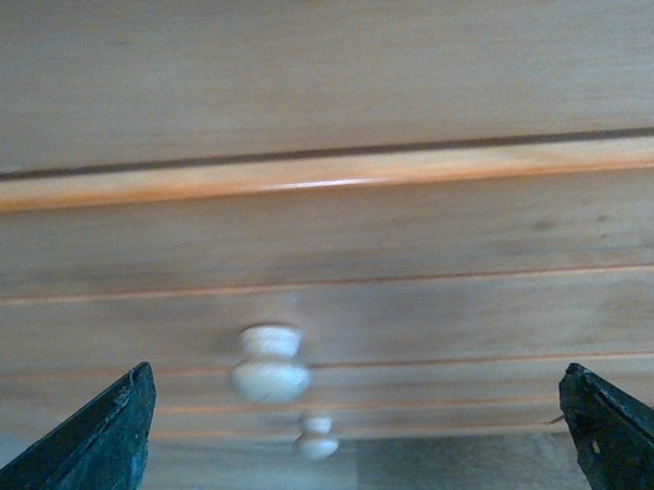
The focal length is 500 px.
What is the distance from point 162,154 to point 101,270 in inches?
1.72

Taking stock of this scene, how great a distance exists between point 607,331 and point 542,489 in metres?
0.329

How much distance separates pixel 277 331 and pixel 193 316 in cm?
2.5

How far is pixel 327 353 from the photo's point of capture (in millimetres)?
169

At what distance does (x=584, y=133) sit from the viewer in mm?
83

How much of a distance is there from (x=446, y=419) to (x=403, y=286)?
0.188 meters

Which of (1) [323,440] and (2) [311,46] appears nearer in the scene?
(2) [311,46]

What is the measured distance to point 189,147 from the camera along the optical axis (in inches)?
3.31

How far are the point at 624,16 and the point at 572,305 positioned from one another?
90 millimetres

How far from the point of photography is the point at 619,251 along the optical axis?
0.112 meters

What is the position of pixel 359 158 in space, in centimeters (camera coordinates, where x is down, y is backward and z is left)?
(-1.5, -8.7, -0.6)

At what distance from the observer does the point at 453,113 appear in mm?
78

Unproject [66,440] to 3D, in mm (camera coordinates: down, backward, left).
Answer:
(30, -73, 40)

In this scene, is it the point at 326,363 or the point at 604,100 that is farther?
the point at 326,363

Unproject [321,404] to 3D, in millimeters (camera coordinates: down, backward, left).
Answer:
(79, -243, 3)

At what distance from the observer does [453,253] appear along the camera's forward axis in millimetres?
110

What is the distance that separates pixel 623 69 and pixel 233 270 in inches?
3.28

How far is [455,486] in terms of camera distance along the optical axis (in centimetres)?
41.9

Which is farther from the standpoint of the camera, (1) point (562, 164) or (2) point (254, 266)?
(2) point (254, 266)

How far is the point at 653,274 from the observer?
12.1 centimetres

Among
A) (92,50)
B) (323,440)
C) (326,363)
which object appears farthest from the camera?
(323,440)

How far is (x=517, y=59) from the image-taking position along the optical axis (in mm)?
70

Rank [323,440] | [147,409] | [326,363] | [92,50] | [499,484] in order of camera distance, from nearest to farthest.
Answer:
[92,50] < [147,409] < [326,363] < [323,440] < [499,484]
